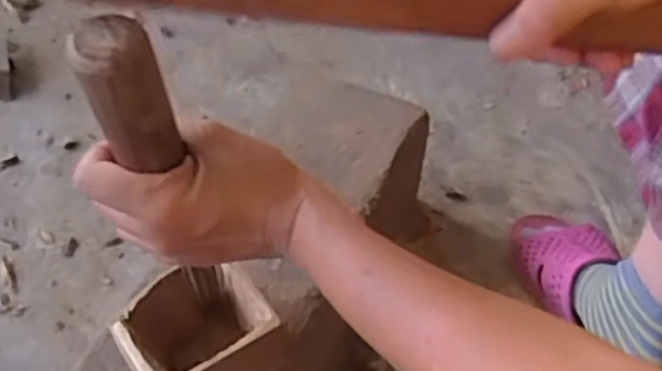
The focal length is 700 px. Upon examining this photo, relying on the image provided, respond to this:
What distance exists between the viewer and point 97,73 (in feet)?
1.03

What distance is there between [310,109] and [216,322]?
0.866 feet

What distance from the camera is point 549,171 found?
0.88m

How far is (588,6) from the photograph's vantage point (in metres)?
0.33

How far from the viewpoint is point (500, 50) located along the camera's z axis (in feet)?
1.11

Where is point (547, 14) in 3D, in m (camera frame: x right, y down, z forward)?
(0.101, -0.077, 0.332)

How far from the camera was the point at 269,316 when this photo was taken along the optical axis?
47.8cm

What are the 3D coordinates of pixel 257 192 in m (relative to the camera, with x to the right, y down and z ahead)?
(-0.038, 0.005, 0.375)

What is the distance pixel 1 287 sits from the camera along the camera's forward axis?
746mm

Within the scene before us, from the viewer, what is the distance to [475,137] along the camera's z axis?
91.0 centimetres

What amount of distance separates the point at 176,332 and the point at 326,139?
25.0cm

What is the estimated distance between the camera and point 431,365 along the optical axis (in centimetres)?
30.9

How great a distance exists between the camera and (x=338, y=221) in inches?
14.45

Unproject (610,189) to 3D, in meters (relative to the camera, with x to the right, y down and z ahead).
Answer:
(0.341, 0.007, 0.840)

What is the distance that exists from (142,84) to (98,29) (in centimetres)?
2.8
